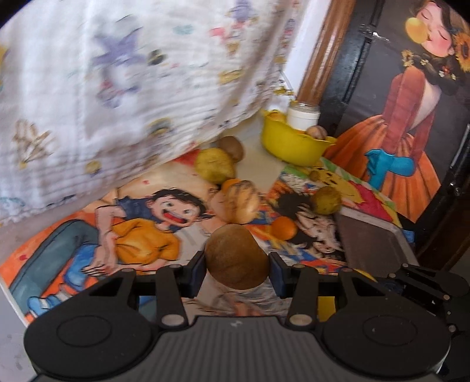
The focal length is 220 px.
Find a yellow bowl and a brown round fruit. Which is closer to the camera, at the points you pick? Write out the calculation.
Yellow bowl: pixel (288, 143), depth ≈ 48.4 cm
Brown round fruit: pixel (231, 145), depth ≈ 41.8 cm
Comparison: 41.8 < 48.4
Closer: brown round fruit
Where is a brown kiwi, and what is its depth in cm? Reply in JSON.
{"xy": [235, 260], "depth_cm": 12.5}
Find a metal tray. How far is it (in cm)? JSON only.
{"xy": [376, 247], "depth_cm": 34.6}
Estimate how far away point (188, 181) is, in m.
0.332
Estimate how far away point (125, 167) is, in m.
0.189
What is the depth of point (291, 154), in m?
0.500
